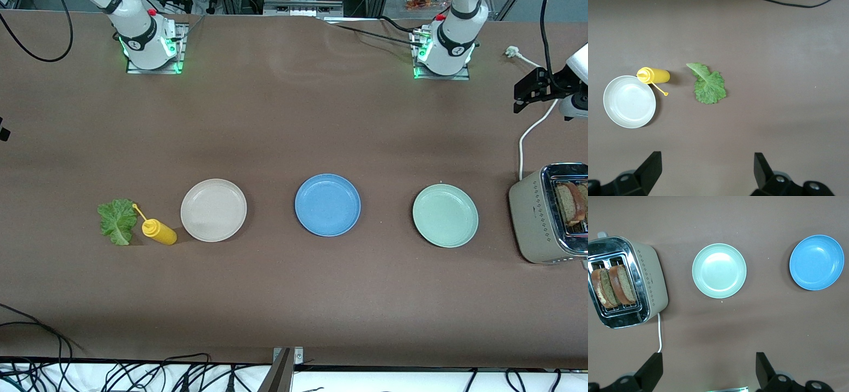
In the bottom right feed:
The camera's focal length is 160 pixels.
the pale green plate near 719,270 width ... 20 cm
proximity winner the pale green plate near 719,270 vs the beige toaster near 651,277 ... the beige toaster
the blue plate near 816,261 distance to camera ... 58 cm
